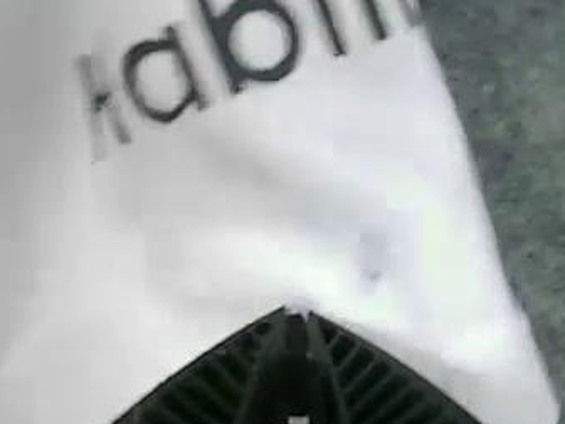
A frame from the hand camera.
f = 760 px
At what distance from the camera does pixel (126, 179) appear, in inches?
Roughly 6 in.
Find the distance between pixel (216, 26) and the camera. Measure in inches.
Roughly 6 in.
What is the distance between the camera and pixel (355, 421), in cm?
11 cm.
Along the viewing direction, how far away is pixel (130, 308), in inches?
Its depth is about 6 in.
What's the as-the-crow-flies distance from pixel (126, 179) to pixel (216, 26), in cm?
Close to 3 cm.
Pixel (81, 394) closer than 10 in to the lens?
Yes.
